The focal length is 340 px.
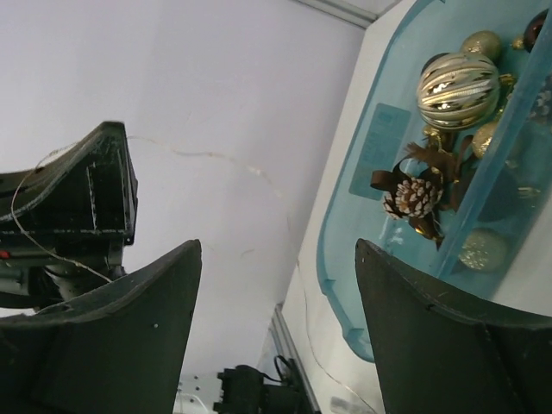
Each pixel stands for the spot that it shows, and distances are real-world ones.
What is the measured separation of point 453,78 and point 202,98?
58.0 cm

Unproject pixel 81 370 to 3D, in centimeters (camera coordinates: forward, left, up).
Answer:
(6.1, 3.6, -3.0)

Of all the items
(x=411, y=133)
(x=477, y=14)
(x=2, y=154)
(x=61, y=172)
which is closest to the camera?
(x=61, y=172)

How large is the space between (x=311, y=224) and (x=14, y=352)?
0.76m

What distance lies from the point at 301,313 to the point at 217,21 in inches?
26.00

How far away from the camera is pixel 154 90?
0.74 meters

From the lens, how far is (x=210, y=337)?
2.914 feet

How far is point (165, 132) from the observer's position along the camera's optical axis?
2.508 feet

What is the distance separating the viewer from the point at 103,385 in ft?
0.23

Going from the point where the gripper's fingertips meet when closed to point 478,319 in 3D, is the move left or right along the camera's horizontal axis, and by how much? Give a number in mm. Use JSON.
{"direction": "right", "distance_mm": 39}

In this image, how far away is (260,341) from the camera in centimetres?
91.4

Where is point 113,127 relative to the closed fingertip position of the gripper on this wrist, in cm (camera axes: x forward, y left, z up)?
(6.0, 10.3, 6.8)

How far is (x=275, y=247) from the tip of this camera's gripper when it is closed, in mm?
719

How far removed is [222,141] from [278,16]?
30.7cm

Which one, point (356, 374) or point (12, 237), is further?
point (356, 374)

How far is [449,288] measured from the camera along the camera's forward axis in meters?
0.09

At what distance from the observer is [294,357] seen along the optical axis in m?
0.68

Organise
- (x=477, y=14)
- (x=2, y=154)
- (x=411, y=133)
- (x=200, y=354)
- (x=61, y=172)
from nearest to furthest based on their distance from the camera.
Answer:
1. (x=61, y=172)
2. (x=477, y=14)
3. (x=411, y=133)
4. (x=2, y=154)
5. (x=200, y=354)

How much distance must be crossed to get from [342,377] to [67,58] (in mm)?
807

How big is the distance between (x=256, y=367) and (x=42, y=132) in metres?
0.78

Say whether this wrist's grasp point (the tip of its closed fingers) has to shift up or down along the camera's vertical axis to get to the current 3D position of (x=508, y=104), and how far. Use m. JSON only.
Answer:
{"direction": "up", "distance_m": 0.084}

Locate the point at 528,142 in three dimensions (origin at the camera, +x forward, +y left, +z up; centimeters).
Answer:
(27.7, -20.7, 5.5)

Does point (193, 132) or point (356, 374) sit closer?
point (356, 374)

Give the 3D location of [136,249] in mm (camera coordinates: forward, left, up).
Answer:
(806, 343, -97)

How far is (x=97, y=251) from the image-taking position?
0.25 metres

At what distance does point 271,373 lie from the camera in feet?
2.62
